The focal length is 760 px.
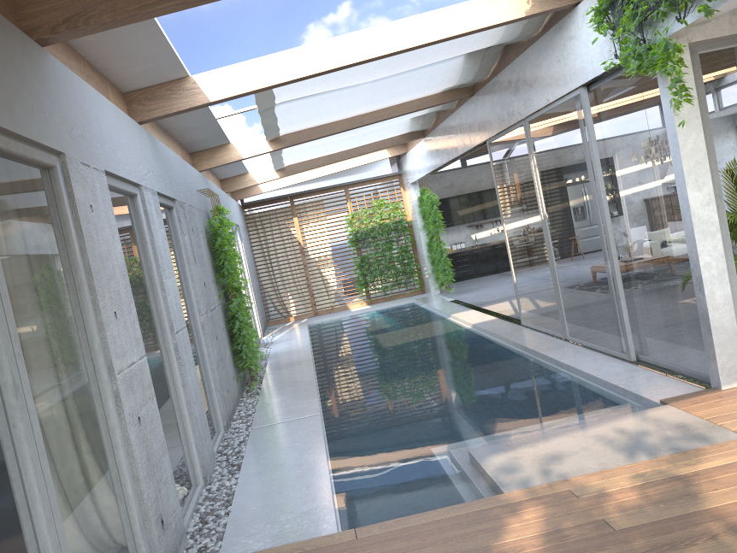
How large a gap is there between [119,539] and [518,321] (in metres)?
8.50

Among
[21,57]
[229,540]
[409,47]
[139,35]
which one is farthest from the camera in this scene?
[409,47]

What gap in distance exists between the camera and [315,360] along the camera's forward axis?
12.2 metres

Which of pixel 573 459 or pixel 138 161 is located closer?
pixel 573 459

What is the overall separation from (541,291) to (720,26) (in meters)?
4.62

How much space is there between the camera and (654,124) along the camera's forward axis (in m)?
6.28

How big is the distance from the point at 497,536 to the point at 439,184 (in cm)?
1741

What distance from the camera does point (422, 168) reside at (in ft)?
53.2

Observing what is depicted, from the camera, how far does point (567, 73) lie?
24.9 ft

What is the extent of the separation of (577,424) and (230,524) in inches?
111

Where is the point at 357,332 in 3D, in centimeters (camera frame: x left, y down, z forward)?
(21, 109, 1458)

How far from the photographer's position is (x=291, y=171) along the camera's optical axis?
596 inches

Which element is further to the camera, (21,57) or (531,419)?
(531,419)

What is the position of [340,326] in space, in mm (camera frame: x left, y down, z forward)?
(599, 1070, 16329)

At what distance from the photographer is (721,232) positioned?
5852mm

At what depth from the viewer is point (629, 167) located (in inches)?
271

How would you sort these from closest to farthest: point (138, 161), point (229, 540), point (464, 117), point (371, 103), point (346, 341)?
point (229, 540)
point (138, 161)
point (371, 103)
point (464, 117)
point (346, 341)

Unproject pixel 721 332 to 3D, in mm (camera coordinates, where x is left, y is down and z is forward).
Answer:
(-2718, 429, 5867)

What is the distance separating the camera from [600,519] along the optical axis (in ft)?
13.2

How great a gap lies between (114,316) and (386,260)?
48.7ft

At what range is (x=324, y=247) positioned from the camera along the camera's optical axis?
1909cm

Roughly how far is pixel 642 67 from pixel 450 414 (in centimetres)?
344

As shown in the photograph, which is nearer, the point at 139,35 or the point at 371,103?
the point at 139,35
